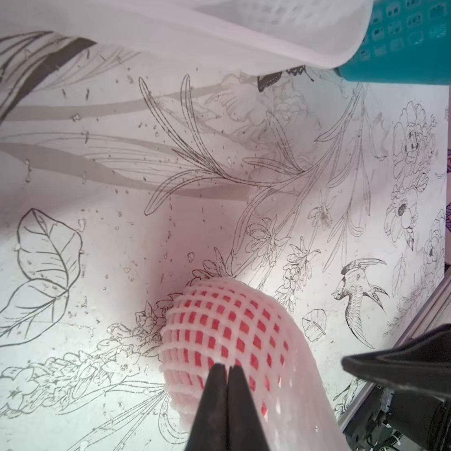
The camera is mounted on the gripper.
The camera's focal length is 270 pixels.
Q1. Need depth of the teal basket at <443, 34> from the camera. Answer in a sentence.
A1. The teal basket is at a depth of 0.168m.

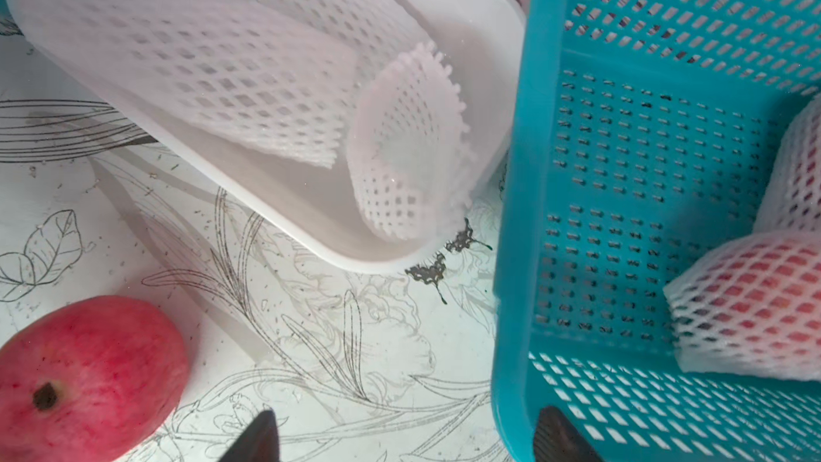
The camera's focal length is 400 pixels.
Q2. Need depth of the red apple at <83, 384> from the camera. Answer in a sentence.
A2. The red apple at <83, 384> is at a depth of 0.165m.

